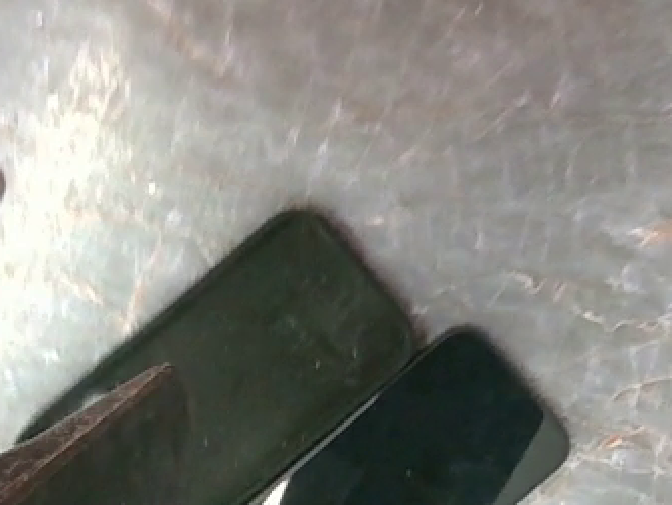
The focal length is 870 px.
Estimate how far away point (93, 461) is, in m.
0.11
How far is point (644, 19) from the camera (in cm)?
33.5
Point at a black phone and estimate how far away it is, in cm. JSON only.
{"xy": [286, 332], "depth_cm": 33.6}
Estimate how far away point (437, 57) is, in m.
0.33
